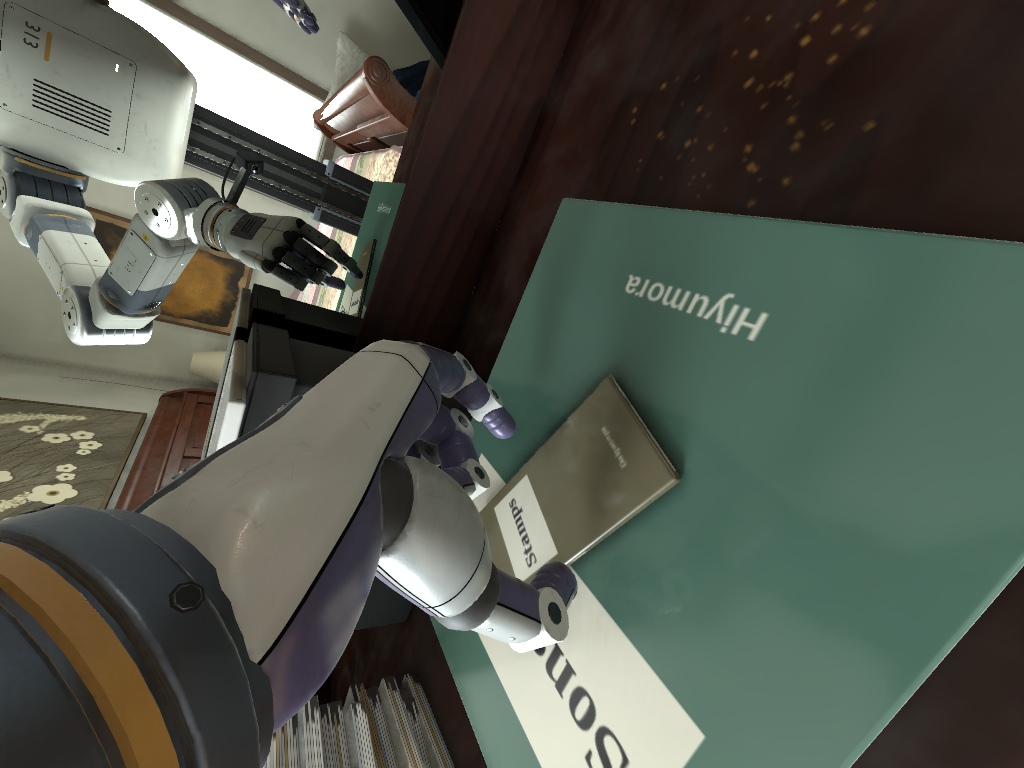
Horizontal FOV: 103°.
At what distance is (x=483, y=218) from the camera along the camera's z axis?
367 millimetres

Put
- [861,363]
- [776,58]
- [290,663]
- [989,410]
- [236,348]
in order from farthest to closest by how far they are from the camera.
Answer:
[236,348]
[776,58]
[861,363]
[989,410]
[290,663]

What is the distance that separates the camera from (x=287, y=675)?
64 mm

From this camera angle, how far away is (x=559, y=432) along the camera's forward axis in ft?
0.658

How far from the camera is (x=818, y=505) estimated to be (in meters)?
0.118

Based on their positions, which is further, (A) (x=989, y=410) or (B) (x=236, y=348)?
(B) (x=236, y=348)

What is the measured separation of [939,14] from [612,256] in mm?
139

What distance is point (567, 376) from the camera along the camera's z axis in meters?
0.211

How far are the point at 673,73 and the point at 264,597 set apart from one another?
31.5cm

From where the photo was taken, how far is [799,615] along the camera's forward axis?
0.117 meters

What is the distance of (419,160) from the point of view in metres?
0.323

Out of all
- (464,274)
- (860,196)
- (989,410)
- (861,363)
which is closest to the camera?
(989,410)

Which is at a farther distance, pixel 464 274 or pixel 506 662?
pixel 464 274

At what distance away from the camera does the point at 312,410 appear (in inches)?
3.76

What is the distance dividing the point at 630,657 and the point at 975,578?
0.106 m

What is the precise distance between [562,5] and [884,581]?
42.3 cm

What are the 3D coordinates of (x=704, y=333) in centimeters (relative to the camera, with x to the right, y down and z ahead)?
(7.4, -1.9, 15.6)

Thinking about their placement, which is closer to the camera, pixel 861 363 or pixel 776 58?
pixel 861 363

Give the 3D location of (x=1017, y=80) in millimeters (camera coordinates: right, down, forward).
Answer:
(162, -97, 130)

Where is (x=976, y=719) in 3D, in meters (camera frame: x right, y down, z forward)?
(0.130, 0.094, 0.114)

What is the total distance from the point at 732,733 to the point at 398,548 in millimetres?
121

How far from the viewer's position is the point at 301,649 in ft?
0.214

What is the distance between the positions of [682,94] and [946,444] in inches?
8.96
